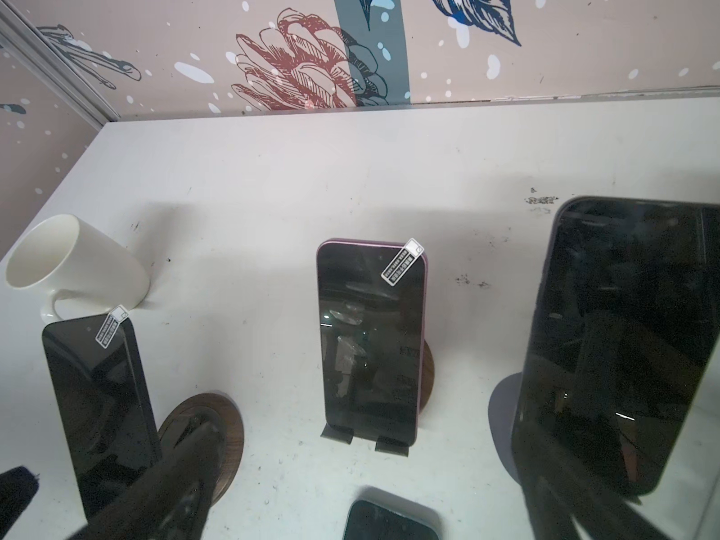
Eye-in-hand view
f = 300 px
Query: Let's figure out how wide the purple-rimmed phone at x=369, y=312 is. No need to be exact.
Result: About 7 cm.
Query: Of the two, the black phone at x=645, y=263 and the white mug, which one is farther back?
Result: The white mug.
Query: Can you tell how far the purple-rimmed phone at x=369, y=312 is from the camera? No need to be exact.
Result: About 20 cm.
